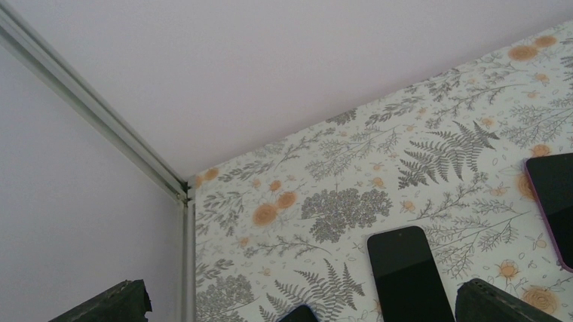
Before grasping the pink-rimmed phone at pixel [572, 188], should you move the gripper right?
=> yes
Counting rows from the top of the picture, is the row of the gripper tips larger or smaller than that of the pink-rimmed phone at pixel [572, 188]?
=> larger
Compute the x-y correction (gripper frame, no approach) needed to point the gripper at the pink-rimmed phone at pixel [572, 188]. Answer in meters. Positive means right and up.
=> (0.31, -0.09)
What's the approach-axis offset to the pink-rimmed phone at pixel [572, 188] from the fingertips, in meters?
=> 0.26
